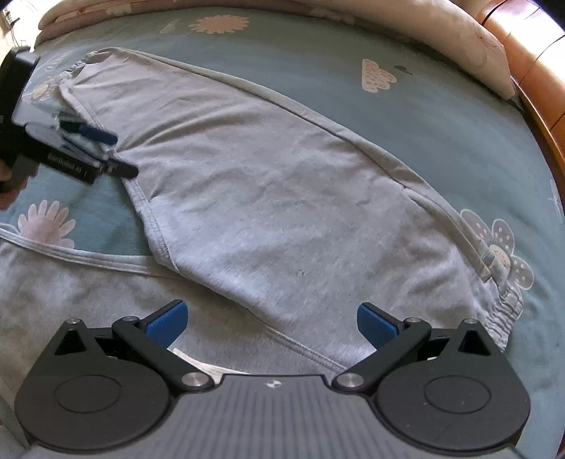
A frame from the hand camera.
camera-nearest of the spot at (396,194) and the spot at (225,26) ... the spot at (396,194)
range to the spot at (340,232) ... 25 centimeters
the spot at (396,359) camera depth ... 6 centimeters
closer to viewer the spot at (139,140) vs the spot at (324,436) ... the spot at (324,436)
